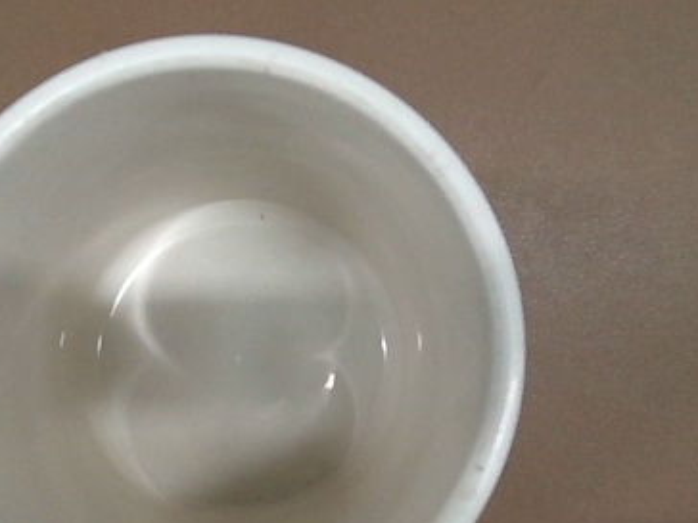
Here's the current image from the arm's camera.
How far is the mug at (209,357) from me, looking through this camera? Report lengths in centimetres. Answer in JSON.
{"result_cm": 18.9}
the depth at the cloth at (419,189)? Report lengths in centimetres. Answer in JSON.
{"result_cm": null}
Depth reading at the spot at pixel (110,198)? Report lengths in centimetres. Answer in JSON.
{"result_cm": 14.2}
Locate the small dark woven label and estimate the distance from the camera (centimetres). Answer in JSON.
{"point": null, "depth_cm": null}
